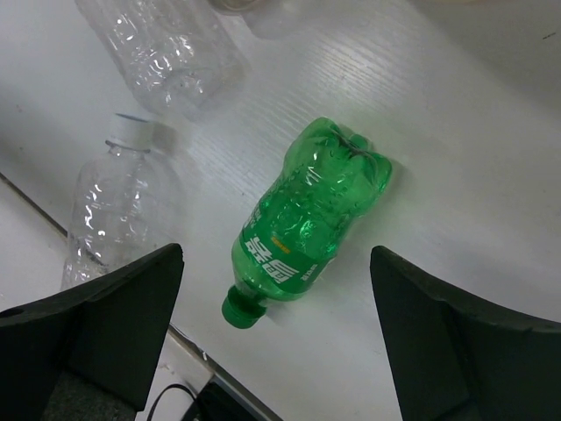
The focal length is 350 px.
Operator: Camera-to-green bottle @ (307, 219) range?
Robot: roughly 19.9 centimeters
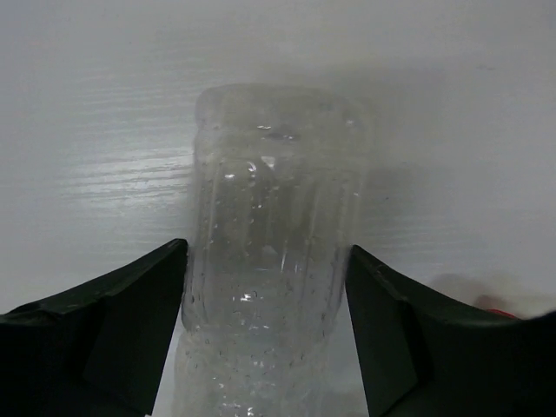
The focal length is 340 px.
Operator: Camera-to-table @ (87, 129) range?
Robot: roughly 15.7 centimeters
